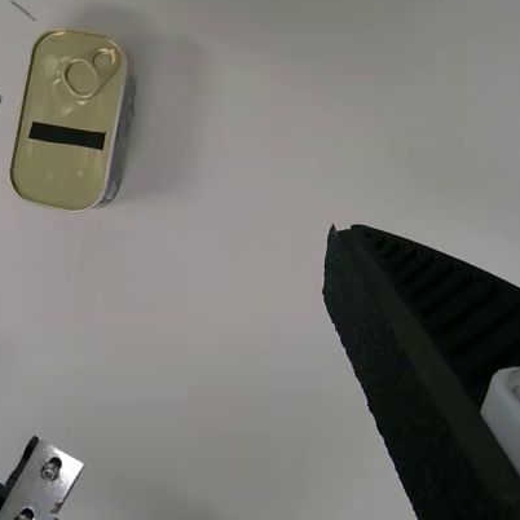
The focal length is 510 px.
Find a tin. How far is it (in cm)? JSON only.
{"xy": [76, 111], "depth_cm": 28.2}
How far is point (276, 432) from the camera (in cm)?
31.9
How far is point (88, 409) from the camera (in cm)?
32.5
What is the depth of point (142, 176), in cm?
32.6
